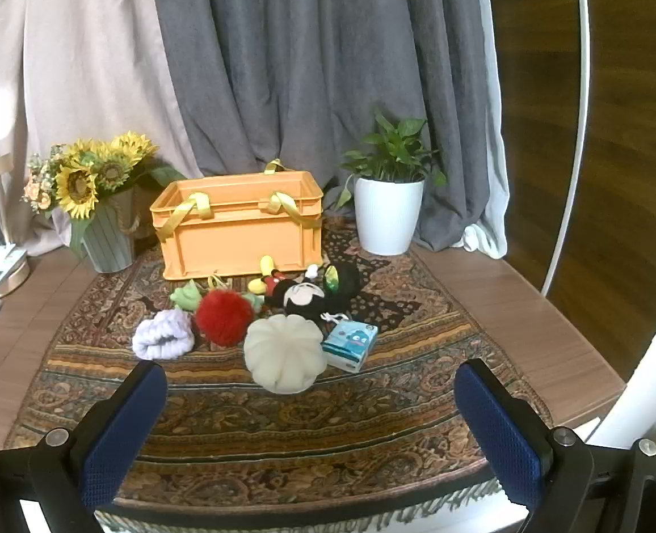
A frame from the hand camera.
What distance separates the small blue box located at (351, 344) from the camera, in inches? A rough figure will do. 17 in
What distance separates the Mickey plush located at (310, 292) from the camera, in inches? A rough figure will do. 20 in
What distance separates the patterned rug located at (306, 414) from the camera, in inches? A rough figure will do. 15 in
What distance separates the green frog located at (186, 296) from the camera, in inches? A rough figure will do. 20 in
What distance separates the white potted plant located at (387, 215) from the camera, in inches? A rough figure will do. 26 in
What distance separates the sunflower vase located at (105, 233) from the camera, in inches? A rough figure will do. 23 in
